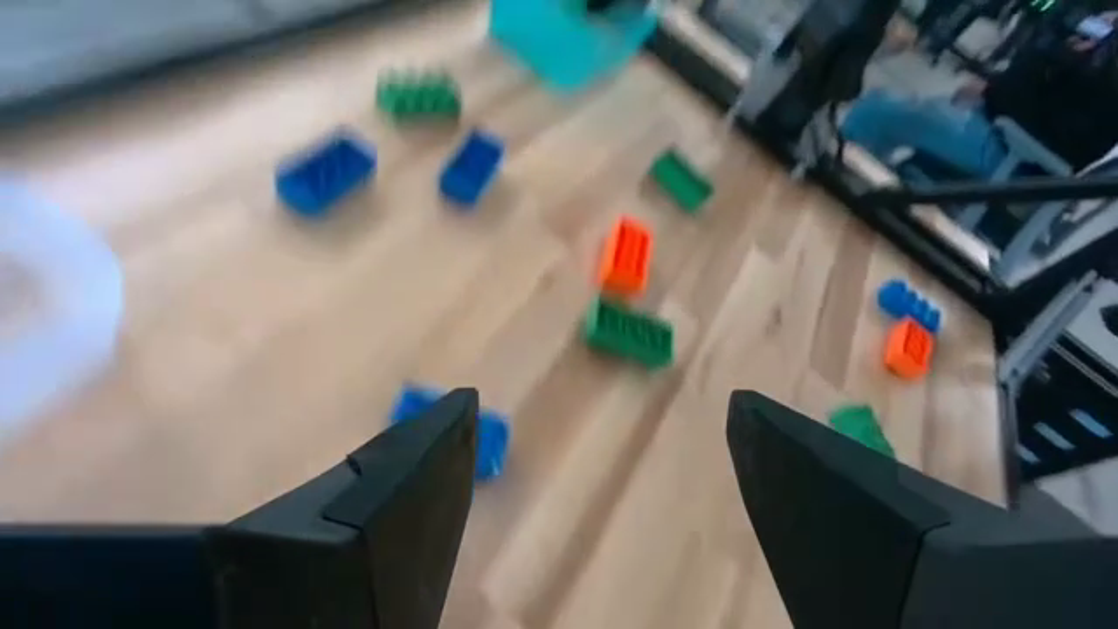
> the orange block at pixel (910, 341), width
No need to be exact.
4 cm.
